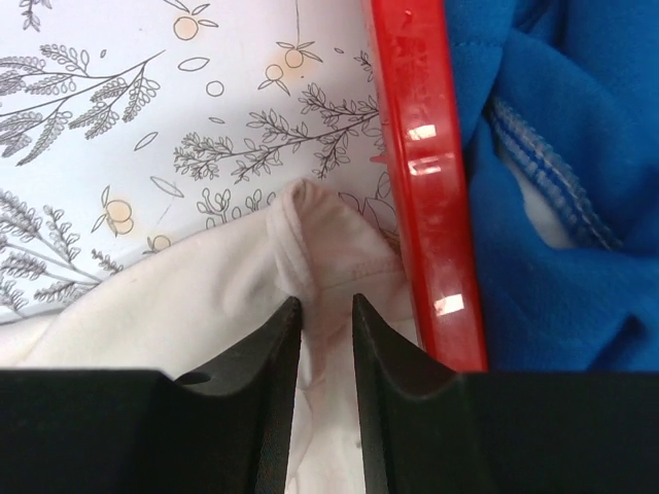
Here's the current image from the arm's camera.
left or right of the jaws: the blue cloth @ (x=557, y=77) Right.
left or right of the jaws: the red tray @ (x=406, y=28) Right.
